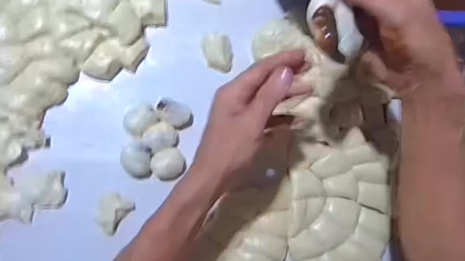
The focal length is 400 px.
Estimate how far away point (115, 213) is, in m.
0.466
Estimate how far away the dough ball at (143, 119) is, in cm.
49.0
